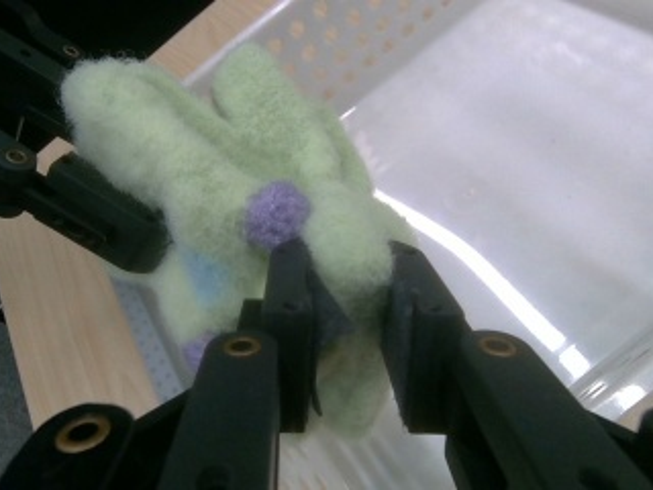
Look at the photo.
Need the closer of the cloth at (227, 192) and the point at (541, 60) to the camera.
=> cloth at (227, 192)
Need the closer of the point at (464, 209) and the point at (492, 380) to the camera.
=> point at (492, 380)
Need the closer of the point at (590, 121) and the point at (470, 456) to the camera.
=> point at (470, 456)
